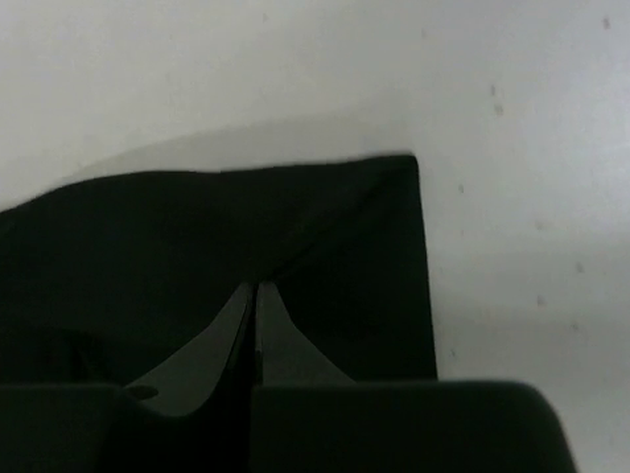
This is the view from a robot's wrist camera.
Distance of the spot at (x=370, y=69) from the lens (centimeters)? about 24.7 centimeters
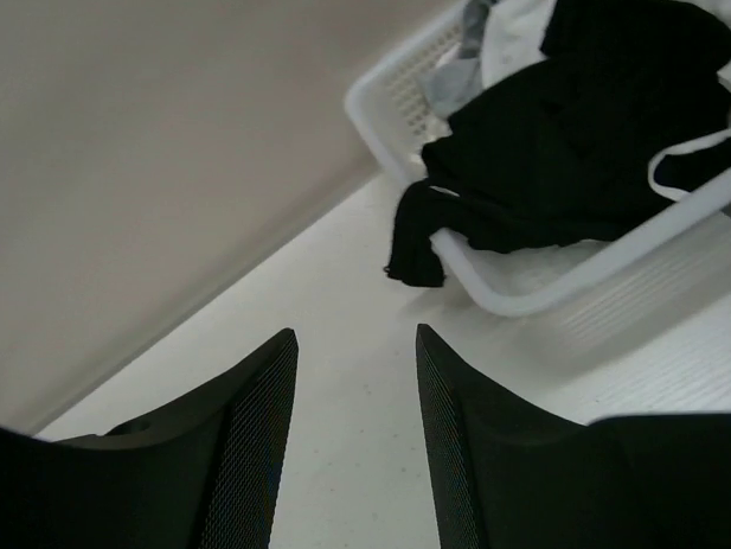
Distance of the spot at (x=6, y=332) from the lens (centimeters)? about 58.9 centimeters
